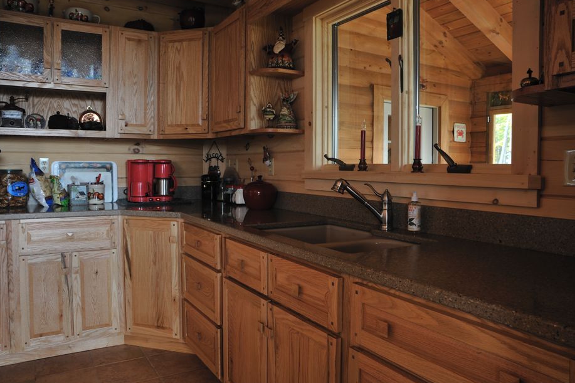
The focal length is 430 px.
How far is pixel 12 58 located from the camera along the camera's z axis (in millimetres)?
2711

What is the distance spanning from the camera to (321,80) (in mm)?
2457

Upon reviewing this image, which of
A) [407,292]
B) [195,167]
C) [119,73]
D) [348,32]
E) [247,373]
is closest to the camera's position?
[407,292]

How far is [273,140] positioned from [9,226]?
5.51 ft

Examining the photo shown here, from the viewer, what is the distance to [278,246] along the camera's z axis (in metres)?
1.60

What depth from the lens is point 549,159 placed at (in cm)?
139

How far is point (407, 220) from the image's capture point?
1.82 meters

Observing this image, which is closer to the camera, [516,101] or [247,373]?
[516,101]

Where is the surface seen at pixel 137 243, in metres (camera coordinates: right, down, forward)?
(-0.96, 0.33, 2.72)

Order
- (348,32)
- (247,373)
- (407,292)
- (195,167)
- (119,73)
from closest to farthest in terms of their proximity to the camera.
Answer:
(407,292) < (247,373) < (348,32) < (119,73) < (195,167)

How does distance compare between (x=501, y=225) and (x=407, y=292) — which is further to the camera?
(x=501, y=225)

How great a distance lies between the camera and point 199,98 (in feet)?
10.1

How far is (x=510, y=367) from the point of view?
849mm

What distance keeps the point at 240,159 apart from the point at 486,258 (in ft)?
7.69

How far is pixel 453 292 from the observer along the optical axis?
95 centimetres

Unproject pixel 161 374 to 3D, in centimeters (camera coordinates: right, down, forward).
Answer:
(-72, 104, 244)

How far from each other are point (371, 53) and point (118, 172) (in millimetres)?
2171

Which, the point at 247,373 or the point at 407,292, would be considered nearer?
the point at 407,292

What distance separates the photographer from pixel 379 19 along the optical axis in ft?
7.03

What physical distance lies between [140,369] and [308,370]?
4.79 feet

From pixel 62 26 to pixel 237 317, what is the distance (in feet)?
7.61

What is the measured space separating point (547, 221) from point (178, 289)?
2039 millimetres

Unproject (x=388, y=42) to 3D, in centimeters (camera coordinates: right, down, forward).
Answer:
(49, -72, 207)
